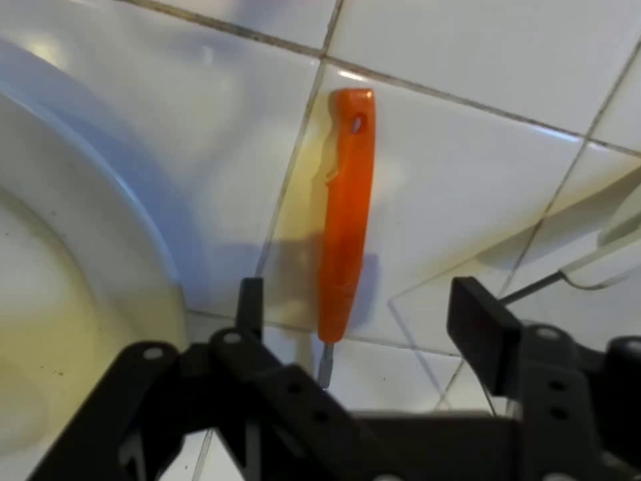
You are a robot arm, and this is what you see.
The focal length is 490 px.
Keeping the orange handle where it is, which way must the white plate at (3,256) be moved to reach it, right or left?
right

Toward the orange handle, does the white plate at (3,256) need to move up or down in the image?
up

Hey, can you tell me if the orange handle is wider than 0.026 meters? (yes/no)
no

